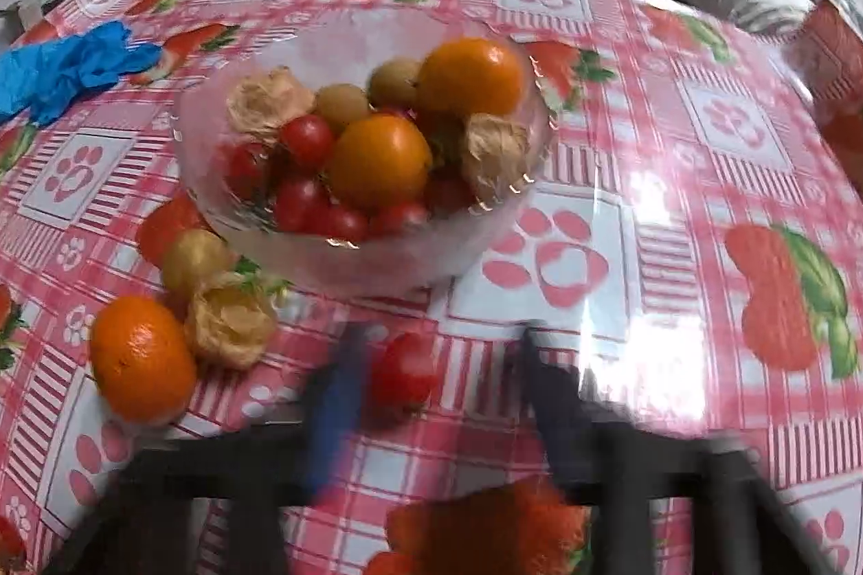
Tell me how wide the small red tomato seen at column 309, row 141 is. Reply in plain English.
About 0.6 inches across.

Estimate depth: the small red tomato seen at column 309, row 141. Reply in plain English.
It's 5.2 inches away.

